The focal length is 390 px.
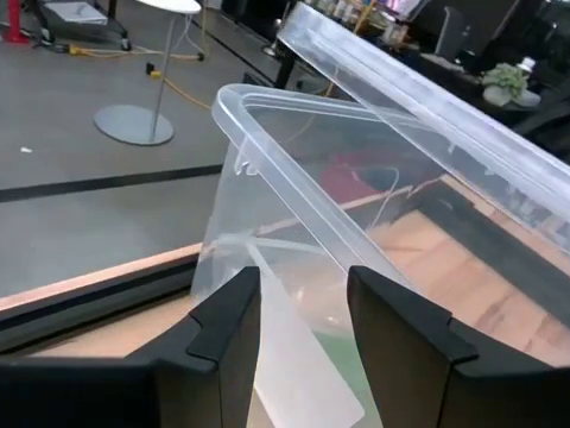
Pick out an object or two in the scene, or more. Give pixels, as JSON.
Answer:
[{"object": "clear lid", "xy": [447, 107]}]

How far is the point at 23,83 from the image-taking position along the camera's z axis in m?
1.922

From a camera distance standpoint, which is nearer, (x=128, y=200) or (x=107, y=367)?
(x=107, y=367)

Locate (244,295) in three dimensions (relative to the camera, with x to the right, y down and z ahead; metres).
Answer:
(-0.009, 0.018, 0.083)

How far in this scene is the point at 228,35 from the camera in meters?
4.165

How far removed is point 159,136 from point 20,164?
706mm

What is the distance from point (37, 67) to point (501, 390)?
8.790ft

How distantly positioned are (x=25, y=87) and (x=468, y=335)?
240.9 cm

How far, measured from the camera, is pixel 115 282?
0.754 ft

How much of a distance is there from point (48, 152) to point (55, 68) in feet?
3.023

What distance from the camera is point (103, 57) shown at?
2.534 meters

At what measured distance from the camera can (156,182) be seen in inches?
67.10

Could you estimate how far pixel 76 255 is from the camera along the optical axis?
4.055 feet

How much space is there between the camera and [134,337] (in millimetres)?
231

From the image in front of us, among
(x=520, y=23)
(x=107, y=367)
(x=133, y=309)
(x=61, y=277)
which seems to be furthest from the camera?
(x=520, y=23)

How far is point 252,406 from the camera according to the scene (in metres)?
0.225

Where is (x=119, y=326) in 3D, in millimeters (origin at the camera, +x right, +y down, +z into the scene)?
(-104, 70, 232)

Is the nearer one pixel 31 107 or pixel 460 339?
pixel 460 339
